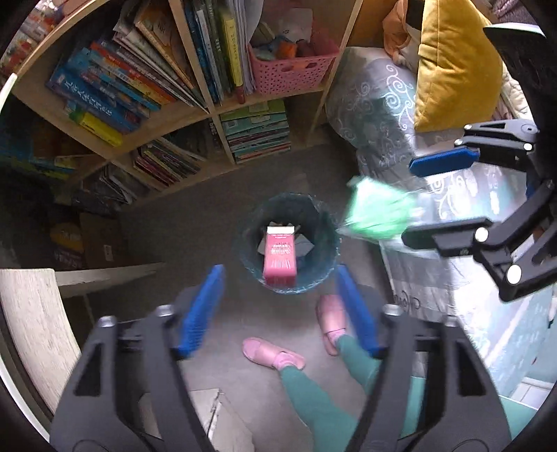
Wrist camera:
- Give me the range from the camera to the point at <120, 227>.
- Around 67.8 centimeters.
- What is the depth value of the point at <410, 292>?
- Roughly 52.9 centimeters from the viewpoint.
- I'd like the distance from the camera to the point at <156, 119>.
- That's 41.4 centimeters.
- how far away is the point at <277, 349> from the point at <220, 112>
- About 77.3 centimeters.
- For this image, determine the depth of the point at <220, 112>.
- 43.8 centimeters.
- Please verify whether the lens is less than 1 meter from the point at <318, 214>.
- Yep
